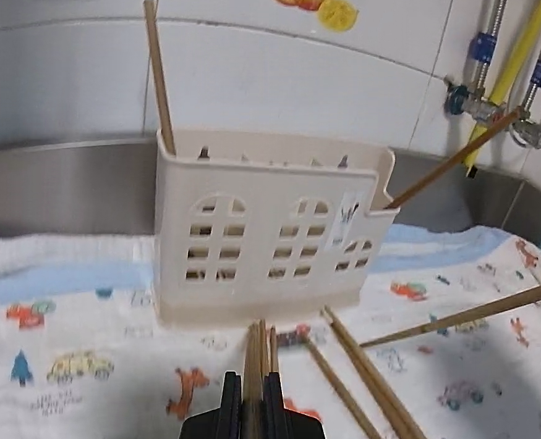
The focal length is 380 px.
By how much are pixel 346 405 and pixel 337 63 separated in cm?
33.0

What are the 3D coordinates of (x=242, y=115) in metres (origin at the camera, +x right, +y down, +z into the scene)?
(-0.027, -0.105, 0.374)

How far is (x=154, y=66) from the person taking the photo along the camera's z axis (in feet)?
0.763

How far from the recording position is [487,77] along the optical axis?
18.24 inches

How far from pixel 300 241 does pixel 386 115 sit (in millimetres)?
249

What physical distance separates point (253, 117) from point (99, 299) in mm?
228

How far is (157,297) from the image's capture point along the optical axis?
0.968ft

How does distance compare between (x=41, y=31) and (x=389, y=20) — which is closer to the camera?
(x=41, y=31)

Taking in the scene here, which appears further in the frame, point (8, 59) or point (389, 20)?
point (389, 20)

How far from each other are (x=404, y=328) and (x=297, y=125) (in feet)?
0.772

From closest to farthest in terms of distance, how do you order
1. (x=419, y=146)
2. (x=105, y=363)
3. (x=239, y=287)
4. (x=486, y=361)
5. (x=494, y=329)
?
(x=105, y=363)
(x=239, y=287)
(x=486, y=361)
(x=494, y=329)
(x=419, y=146)

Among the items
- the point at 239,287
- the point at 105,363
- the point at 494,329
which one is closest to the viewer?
the point at 105,363

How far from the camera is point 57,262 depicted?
0.303 metres

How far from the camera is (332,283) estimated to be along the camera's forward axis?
32.0 cm

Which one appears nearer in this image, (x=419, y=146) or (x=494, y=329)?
(x=494, y=329)

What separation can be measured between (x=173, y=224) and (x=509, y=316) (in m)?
0.406

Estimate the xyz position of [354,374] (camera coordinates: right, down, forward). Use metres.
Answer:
(0.068, 0.120, 0.278)

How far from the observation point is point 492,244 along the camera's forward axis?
20.81 inches

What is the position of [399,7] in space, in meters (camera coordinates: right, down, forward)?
(0.145, -0.246, 0.366)

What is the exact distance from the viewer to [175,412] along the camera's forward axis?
0.219 metres

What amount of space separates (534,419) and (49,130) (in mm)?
525

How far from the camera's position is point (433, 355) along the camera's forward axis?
31.5 cm

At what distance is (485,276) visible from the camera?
464 mm
